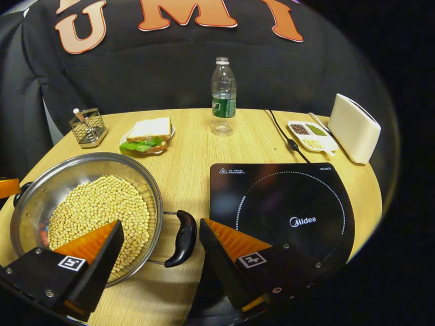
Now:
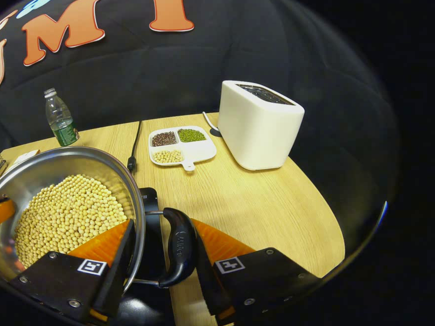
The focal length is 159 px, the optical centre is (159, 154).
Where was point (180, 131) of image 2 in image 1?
[307, 125]
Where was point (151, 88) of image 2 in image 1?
[273, 83]
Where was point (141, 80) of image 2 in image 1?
[266, 73]
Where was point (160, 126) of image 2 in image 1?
[286, 118]
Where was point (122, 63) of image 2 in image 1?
[251, 54]
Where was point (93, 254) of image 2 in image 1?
on the gripper
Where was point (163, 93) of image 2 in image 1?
[281, 89]
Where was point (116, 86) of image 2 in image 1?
[244, 73]
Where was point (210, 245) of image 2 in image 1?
on the gripper
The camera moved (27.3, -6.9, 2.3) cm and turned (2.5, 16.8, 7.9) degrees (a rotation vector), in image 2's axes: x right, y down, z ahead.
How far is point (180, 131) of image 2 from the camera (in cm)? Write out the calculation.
In image 1: (307, 125)
Lens distortion: too large to triangulate
Depth by eye ~ 41.7 cm
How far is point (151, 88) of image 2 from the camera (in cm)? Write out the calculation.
In image 1: (273, 83)
Lens distortion: too large to triangulate
Depth by eye ~ 52.3 cm
